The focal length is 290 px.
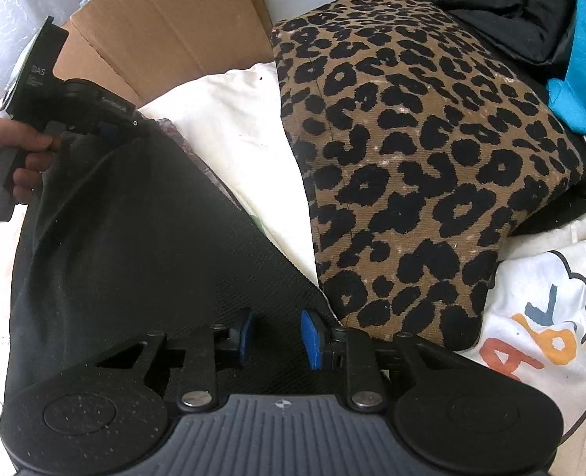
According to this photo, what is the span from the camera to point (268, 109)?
0.871ft

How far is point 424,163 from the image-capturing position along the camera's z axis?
141mm

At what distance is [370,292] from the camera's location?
0.145 metres

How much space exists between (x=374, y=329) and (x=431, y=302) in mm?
32

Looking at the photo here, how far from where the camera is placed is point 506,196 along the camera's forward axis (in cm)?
11.9

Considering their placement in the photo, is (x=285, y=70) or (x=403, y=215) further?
(x=285, y=70)

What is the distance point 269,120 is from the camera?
0.254 meters

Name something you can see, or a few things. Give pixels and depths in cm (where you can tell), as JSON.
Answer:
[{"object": "leopard cushion", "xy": [424, 158], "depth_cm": 14.1}, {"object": "black garment", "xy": [132, 255]}, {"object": "printed cloth", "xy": [541, 325]}]

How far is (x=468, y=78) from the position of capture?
0.151 m

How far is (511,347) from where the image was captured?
11.6 cm

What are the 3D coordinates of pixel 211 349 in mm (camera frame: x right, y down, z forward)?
(-23, 32, 77)

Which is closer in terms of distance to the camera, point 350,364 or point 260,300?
point 350,364

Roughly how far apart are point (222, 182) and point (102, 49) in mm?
323

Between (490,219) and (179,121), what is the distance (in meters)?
0.315

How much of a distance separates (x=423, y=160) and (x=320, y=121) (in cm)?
6.3

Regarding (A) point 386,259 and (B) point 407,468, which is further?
(A) point 386,259

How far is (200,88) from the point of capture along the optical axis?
0.317m

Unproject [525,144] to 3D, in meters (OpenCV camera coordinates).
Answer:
(0.140, -0.058, 0.124)
